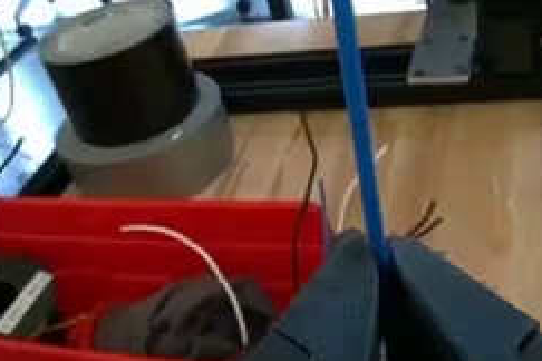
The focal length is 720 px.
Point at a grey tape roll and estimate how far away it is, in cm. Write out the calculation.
Position in the image: (163, 168)
Opposite edges: (74, 177), (227, 123)
Span in pixels = √((227 - 74)² + (177 - 123)²) = 162 px
Real span ≈ 10.4 cm
Depth = focal length · real span / span in pixels = 720 · 10.4 / 162 = 46.2 cm
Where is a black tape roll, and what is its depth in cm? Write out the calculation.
Position in the image: (114, 50)
Opposite edges: (58, 95), (183, 53)
Span in pixels = √((183 - 58)² + (95 - 53)²) = 132 px
Real span ≈ 8.3 cm
Depth = focal length · real span / span in pixels = 720 · 8.3 / 132 = 45.3 cm
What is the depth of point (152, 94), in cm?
45.3
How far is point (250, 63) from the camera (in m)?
0.555
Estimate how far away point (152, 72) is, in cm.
44.9
